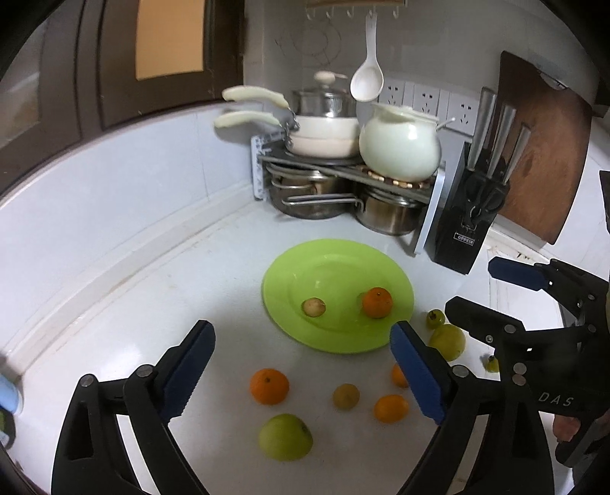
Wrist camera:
[request] How much farther away does the spot at pixel [188, 196] sit than the orange @ [378, 302], in cm?
[reply] Something like 13.8 cm.
[request] How far is the white counter @ [153, 305] from the green plate @ [337, 267], in cm?
[reply] Around 30.8 cm, point to point.
[request] What's the depth to the small brownish fruit @ [313, 307], in cm?
[reply] Roughly 29.4 cm.
[request] What's the depth of the green plate @ [337, 267] in this frame, in cm?
[reply] About 38.4 cm.
[request] Estimate how far the orange @ [378, 302] lies from the small brownish fruit @ [313, 307] in the physical scene. I need it in cm.
[reply] Around 8.3 cm.
[request] Is the spot at pixel [300, 431] more in the foreground than the white counter @ [153, 305]? (Y/N)
[reply] Y
[request] Hey, which is nearer the camera, the spot at pixel [204, 172] or the spot at pixel [245, 356]?
[reply] The spot at pixel [245, 356], I think.
